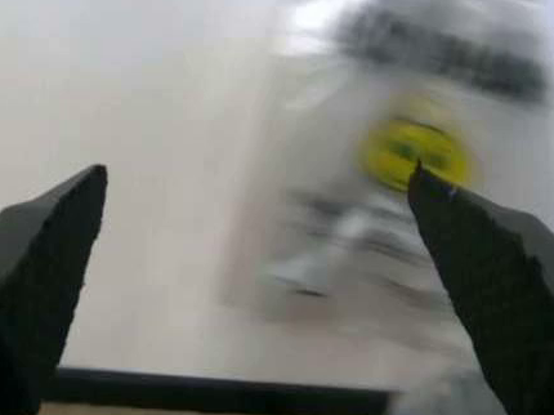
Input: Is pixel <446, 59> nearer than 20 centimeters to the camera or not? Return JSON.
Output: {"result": false}
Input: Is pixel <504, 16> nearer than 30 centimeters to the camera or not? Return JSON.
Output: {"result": false}
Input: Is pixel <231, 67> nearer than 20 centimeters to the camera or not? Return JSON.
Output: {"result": false}
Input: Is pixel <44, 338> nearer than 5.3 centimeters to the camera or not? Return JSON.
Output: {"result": false}
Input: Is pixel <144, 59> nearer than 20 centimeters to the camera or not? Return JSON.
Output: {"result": false}
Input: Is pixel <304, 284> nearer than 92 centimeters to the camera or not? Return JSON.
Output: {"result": true}
